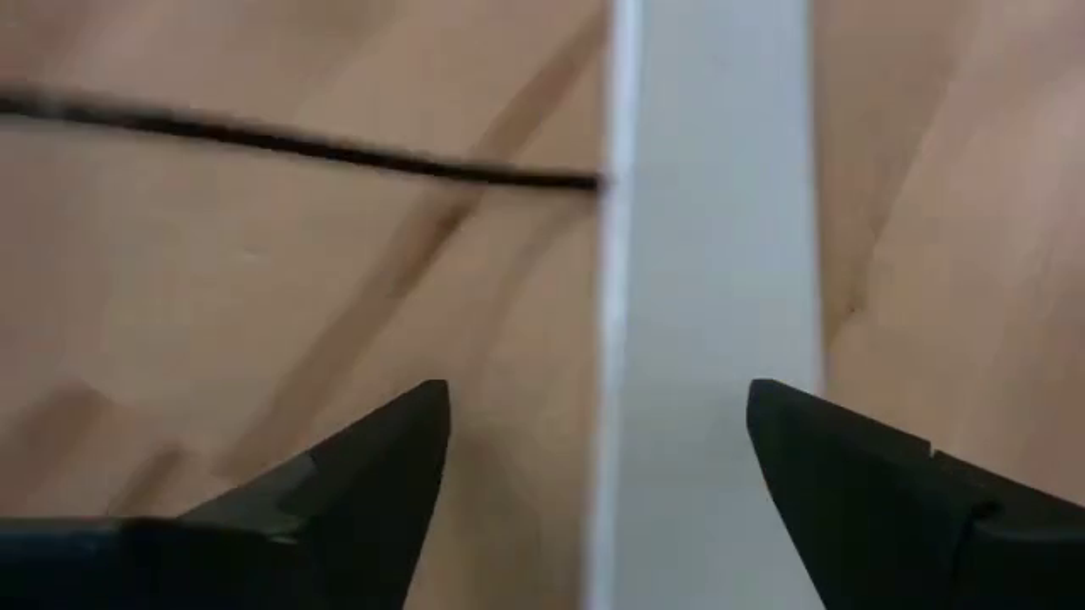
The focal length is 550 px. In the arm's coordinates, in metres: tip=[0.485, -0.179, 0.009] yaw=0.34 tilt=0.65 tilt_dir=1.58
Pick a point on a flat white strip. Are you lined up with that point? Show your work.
Flat white strip: pixel (712, 255)
Where the gripper would land if lowered vertically: (584, 409)
Error right in the image ≈ 0.033 m
Error up in the image ≈ 0.037 m
Image right, in the arm's axes = (cos(yaw), sin(yaw)) = (cos(0.34), sin(0.34)) = (0.943, 0.333)
Image up, in the arm's axes = (-sin(yaw), cos(yaw)) = (-0.333, 0.943)
Move = error right * image right + error up * image up = 0.033 * (0.943, 0.333) + 0.037 * (-0.333, 0.943) = (0.019, 0.046) m
New position = tip + move = (0.485, -0.179) + (0.019, 0.046) = (0.504, -0.133) m
Distance to move = sqrt(0.019^2 + 0.046^2) = 0.050 m
Lined up (within 0.02 m)? 0.050 >= 0.02, so no
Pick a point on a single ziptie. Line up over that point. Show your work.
Single ziptie: pixel (306, 144)
Where the gripper would land if lowered vertically: (584, 409)
Error right in the image ≈ -0.061 m
Error up in the image ≈ 0.055 m
Image right, in the arm's axes = (cos(yaw), sin(yaw)) = (cos(0.34), sin(0.34)) = (0.943, 0.333)
Image up, in the arm's axes = (-sin(yaw), cos(yaw)) = (-0.333, 0.943)
Move = error right * image right + error up * image up = -0.061 * (0.943, 0.333) + 0.055 * (-0.333, 0.943) = (-0.076, 0.032) m
New position = tip + move = (0.485, -0.179) + (-0.076, 0.032) = (0.409, -0.147) m
Distance to move = sqrt((-0.076)^2 + 0.032^2) = 0.082 m
Lined up to begin with (within 0.02 m)? 0.082 >= 0.02, so no
